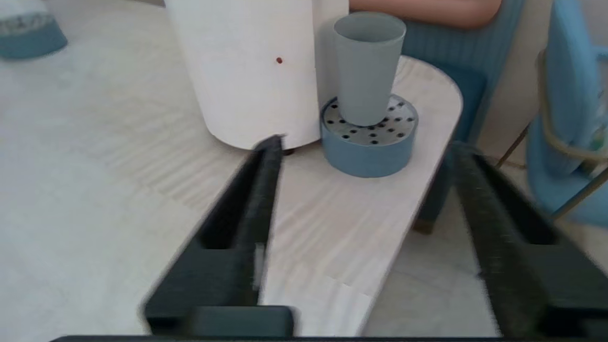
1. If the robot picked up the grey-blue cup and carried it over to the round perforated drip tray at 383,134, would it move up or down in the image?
Down.
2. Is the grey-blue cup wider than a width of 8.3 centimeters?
No.
